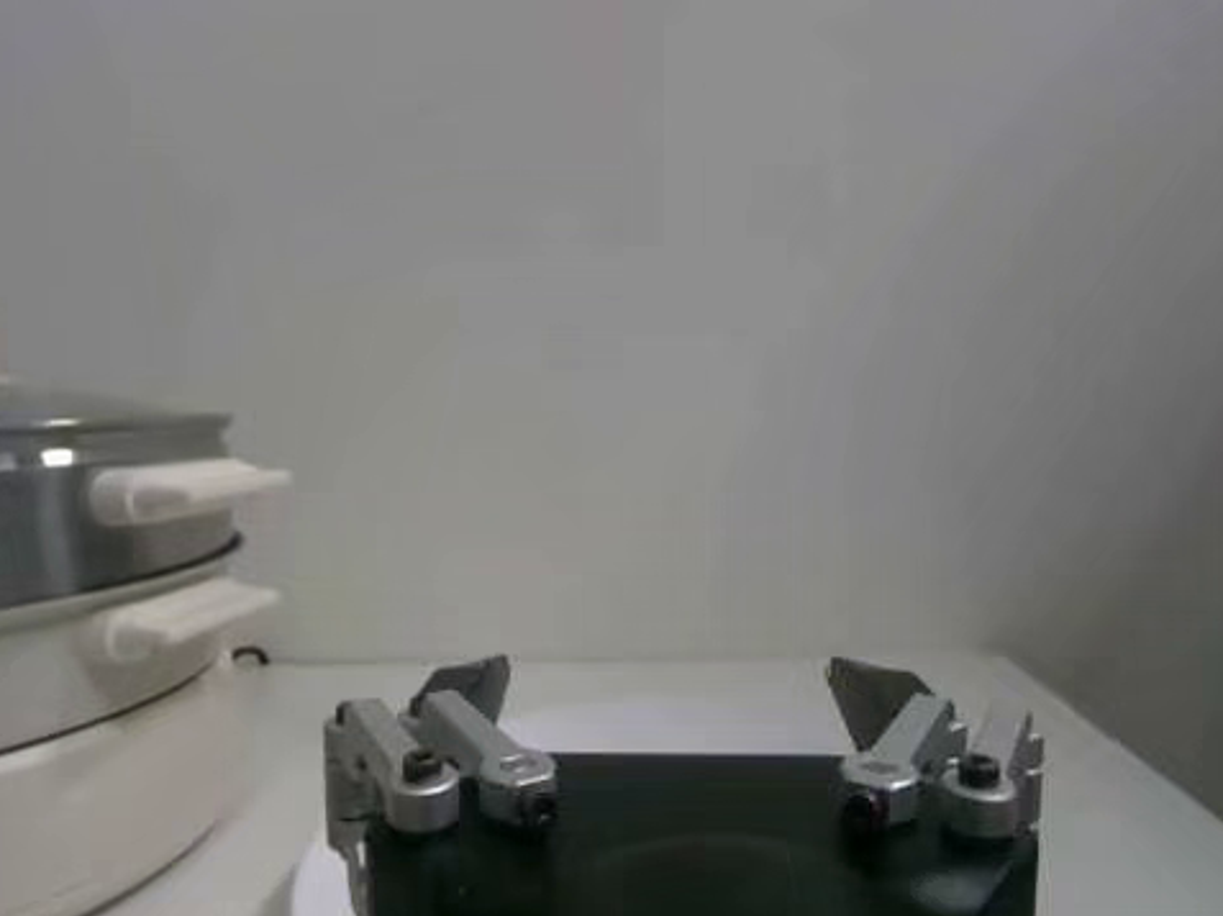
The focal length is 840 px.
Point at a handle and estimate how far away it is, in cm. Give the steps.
Position in the image: (175, 491)
Endpoints: (90, 500), (292, 481)
Apparent size = sqrt((292 - 90)**2 + (500 - 481)**2) = 203 px
True size ~ 9.2 cm
Depth = focal length * true size / apparent size = 840 * 9.2 / 203 = 38.1 cm
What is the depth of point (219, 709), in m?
0.43
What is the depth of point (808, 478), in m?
0.71
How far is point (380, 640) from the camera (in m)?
0.73
